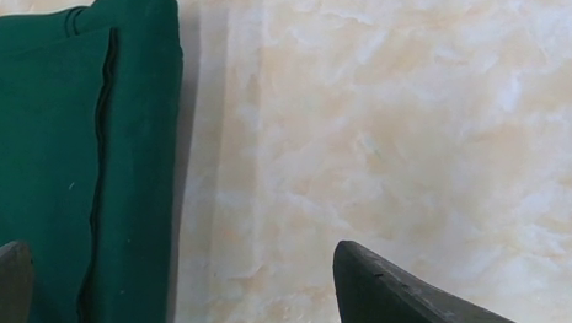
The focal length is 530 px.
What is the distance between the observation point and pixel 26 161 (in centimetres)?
34.6

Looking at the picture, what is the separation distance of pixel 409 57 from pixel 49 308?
26.1cm

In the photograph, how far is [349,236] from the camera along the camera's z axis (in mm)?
317

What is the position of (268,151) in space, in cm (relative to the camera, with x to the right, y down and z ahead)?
(-1.2, -0.6, 34.9)

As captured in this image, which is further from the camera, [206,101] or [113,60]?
[206,101]

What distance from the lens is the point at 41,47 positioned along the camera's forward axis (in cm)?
34.7

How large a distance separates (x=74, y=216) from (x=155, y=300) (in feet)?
0.237

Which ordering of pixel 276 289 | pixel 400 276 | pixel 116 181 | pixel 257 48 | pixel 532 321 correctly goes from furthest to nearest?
1. pixel 257 48
2. pixel 276 289
3. pixel 116 181
4. pixel 532 321
5. pixel 400 276

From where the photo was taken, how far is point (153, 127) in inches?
12.41

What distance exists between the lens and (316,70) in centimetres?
35.1

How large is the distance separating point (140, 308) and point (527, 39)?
0.853 ft

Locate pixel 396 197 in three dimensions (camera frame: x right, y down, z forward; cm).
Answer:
(6.1, 2.0, 31.4)

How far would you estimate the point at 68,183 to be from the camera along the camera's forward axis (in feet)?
1.053

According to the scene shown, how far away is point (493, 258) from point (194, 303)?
6.96 inches

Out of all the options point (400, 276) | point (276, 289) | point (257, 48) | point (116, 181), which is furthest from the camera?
point (257, 48)

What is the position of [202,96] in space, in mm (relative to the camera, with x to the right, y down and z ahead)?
(-60, -46, 377)

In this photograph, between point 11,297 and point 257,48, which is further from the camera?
point 257,48

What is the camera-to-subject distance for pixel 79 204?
0.312 meters

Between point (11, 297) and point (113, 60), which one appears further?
point (113, 60)

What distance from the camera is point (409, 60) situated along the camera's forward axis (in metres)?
0.332

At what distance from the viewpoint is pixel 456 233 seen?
11.75 inches

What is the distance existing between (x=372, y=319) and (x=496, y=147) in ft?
0.681

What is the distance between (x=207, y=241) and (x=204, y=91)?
0.107 m
